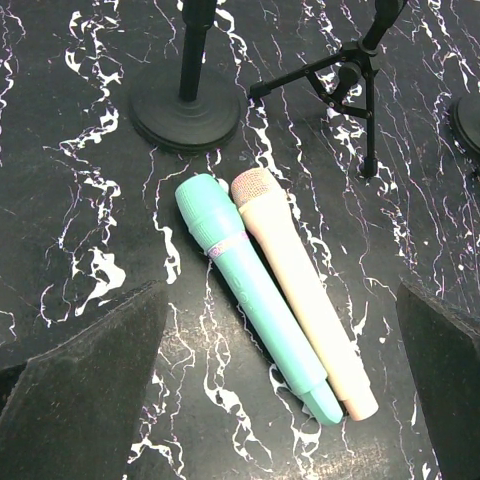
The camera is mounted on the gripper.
closer object to fingertips the stand at x=357, y=55 vs the white microphone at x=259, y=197: white microphone
